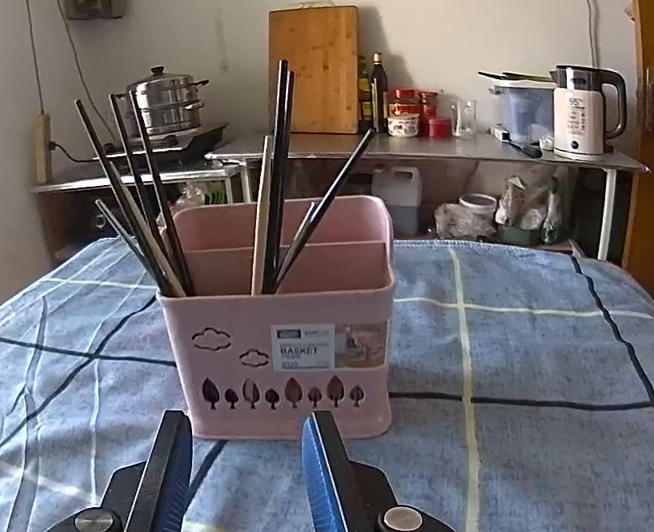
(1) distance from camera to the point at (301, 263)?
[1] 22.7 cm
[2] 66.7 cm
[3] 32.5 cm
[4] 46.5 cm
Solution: [3]
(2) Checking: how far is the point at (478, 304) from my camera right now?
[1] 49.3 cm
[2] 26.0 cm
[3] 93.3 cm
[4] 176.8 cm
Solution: [1]
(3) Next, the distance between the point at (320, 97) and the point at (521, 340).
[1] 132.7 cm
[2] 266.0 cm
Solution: [1]
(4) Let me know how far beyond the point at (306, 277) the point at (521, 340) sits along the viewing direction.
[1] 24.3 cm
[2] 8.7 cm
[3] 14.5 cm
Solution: [2]
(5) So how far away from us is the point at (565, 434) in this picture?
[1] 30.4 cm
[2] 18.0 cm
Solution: [1]
